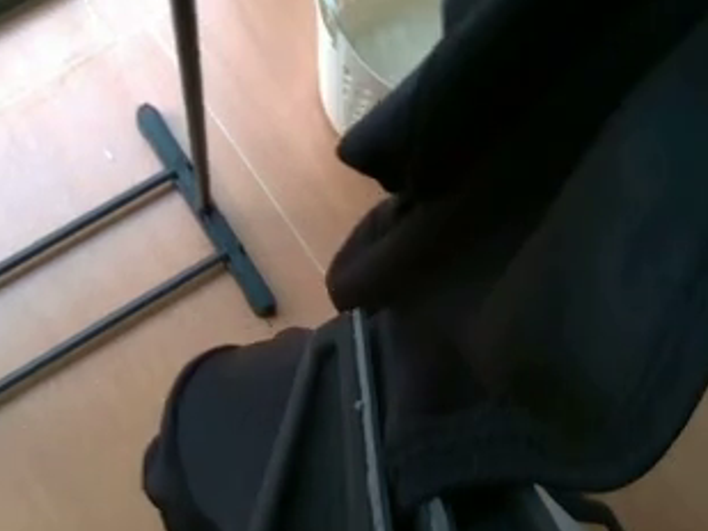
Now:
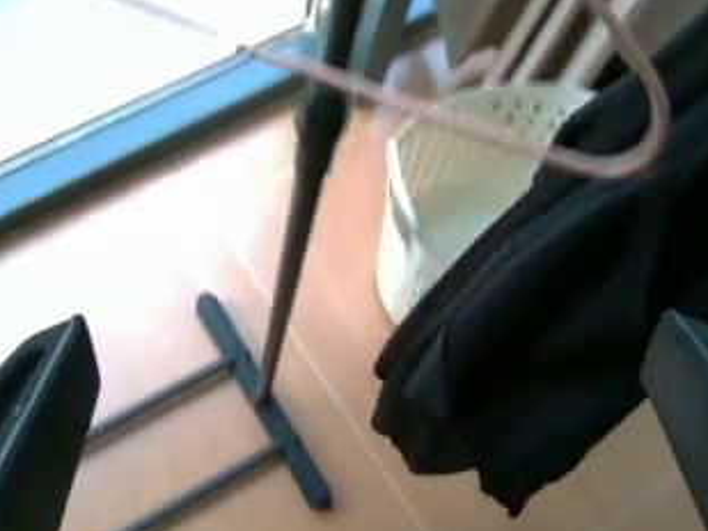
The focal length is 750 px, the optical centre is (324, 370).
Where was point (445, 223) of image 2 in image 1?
[388, 29]
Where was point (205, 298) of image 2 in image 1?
[145, 110]
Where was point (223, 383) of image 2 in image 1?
[167, 195]
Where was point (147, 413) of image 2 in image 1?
[93, 225]
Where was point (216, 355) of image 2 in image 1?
[159, 168]
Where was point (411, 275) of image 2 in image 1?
[341, 73]
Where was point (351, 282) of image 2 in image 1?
[294, 92]
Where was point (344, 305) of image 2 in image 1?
[289, 117]
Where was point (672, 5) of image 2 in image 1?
out of view
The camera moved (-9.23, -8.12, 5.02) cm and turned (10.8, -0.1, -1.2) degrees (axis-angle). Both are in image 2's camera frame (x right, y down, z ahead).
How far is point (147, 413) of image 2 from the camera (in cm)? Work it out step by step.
Same point in image 1: (93, 225)
Lens distortion: small
Without the rotation = (93, 225) rotated by (-10.8, 0.1, 1.2) degrees = (100, 363)
Parallax in y = 363 − 413 = -50 px
Pixels from centre = 363 − 370 = -7 px
Depth = (focal length × move down − pixels from centre × move ahead) / parallax = (750 × (-8.12) − (-7) × 5.02) / (-50) = (-6090 − (-35.14)) / (-50) = -6054.86 / (-50) = 121.1 cm
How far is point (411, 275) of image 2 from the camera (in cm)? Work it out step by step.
Same point in image 1: (341, 73)
Lens distortion: small
Without the rotation = (341, 73) rotated by (-10.8, 0.1, 1.2) degrees = (346, 227)
Parallax in x = 346 − 411 = -65 px
Pixels from centre = 346 − 324 = 22 px
Depth = (focal length × move right − pixels from centre × move ahead) / parallax = (750 × (-9.23) − 22 × 5.02) / (-65) = (-6922.5 − 110.44) / (-65) = -7032.94 / (-65) = 108.2 cm
